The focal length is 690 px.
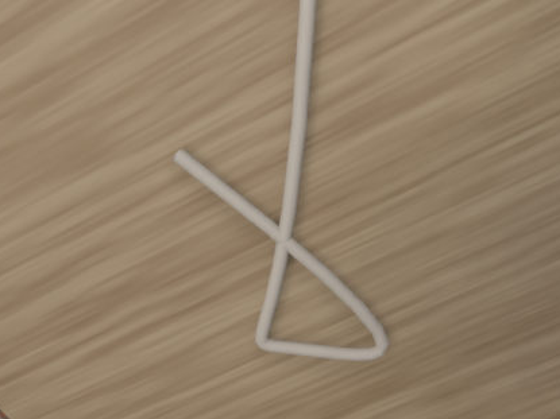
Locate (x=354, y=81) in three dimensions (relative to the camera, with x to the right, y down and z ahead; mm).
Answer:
(30, -51, 279)

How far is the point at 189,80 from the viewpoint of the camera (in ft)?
0.920

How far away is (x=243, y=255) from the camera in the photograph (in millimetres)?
316

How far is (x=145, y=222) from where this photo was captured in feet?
1.015

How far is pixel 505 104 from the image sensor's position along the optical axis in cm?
28.1

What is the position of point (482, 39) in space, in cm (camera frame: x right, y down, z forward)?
(7.9, -6.6, 27.0)

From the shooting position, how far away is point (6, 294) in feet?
1.076

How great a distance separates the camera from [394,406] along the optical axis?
0.354 meters

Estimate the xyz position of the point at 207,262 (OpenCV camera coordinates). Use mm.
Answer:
(-33, 24, 318)

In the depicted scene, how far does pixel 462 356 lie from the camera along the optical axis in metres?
0.339

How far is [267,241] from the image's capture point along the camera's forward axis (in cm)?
31.2

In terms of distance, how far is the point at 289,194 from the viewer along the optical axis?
0.967 ft
